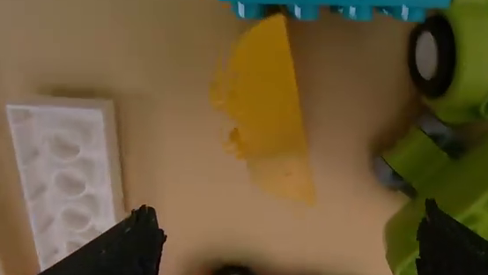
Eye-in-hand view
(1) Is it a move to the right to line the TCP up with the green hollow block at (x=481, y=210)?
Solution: Yes
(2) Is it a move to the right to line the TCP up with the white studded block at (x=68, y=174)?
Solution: No
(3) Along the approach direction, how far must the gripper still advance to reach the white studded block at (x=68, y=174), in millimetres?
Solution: I'd say 40 mm.
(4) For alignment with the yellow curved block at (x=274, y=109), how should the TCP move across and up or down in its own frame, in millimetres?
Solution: It's 4 mm to the left and 22 mm up.
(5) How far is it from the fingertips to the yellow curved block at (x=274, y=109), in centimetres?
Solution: The gap is 3.7 cm.
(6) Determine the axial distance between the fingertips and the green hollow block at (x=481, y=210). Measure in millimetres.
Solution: 14 mm or so.
